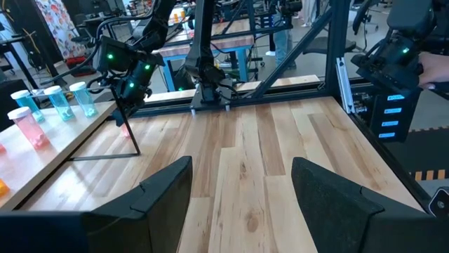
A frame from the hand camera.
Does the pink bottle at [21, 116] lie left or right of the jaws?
Left.
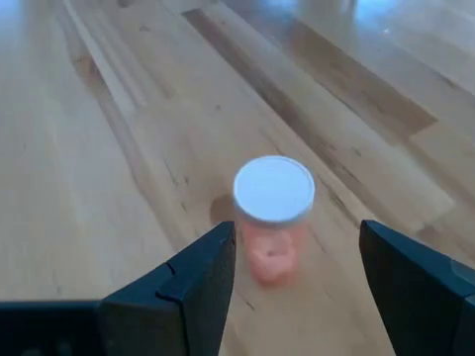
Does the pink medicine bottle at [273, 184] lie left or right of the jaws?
Left.
